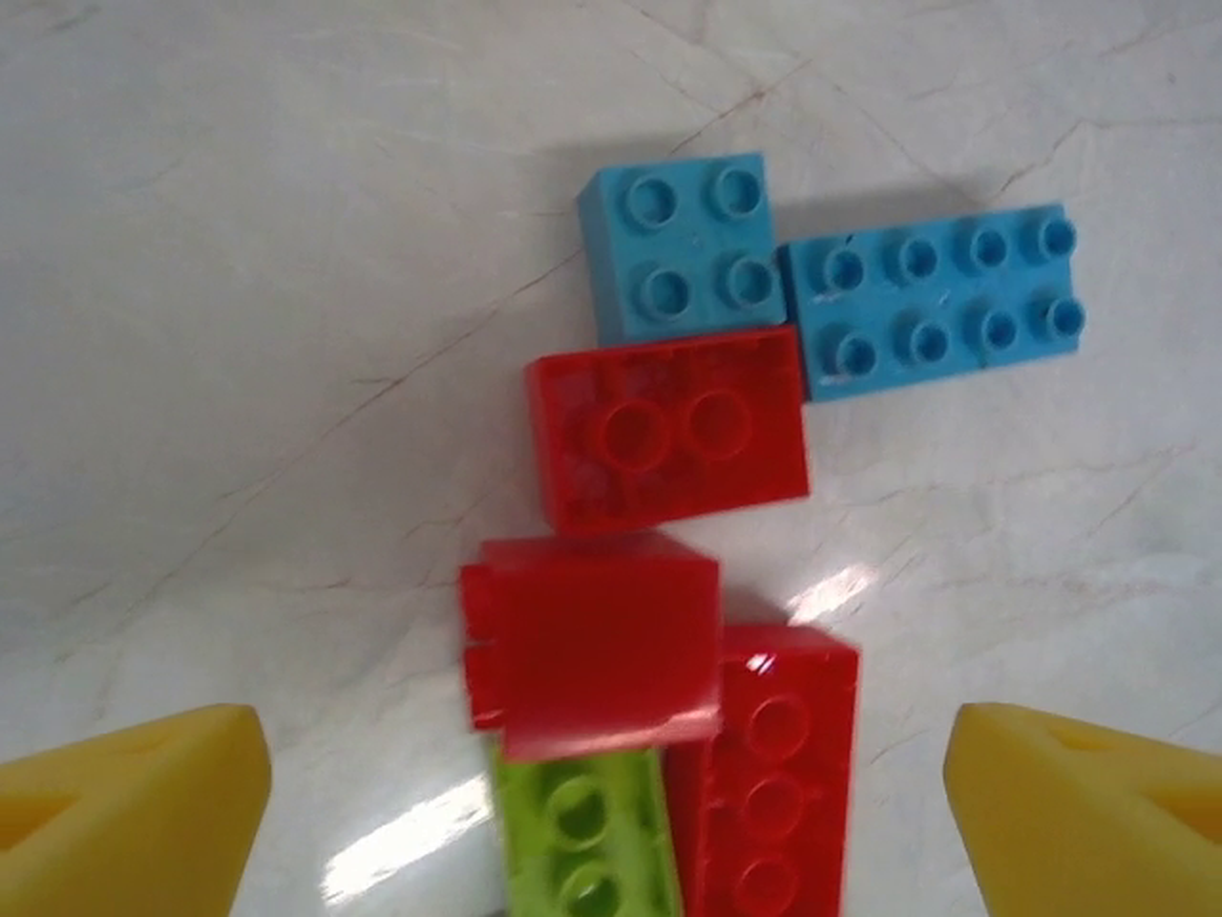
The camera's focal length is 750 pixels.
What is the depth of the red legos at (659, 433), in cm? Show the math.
Actual span ≈ 4.9 cm
Edge pixels: (537, 449), (802, 415)
Apparent span = √((802 - 537)² + (449 - 415)²) = 267 px
Depth = focal length · actual span / apparent span = 750 · 4.9 / 267 = 13.8 cm
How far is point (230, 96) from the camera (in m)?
0.13
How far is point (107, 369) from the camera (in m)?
0.13
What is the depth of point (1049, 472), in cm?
18.0
